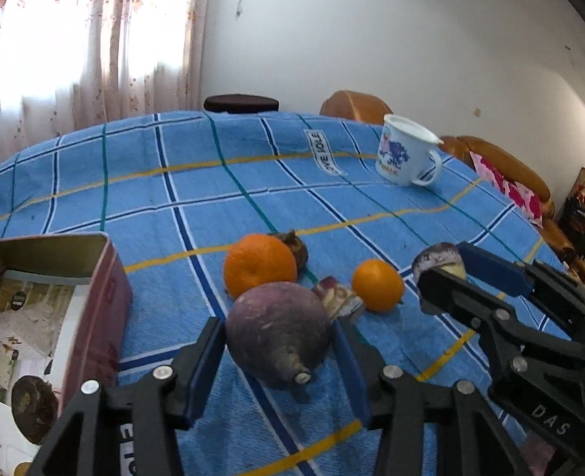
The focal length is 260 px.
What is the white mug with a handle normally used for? It is normally used for drinking hot drinks such as coffee or tea.
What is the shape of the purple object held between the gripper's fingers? Round, like a ball
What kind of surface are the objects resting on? They are on a table covered with a blue striped and checked cloth.
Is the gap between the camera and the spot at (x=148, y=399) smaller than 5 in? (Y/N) Y.
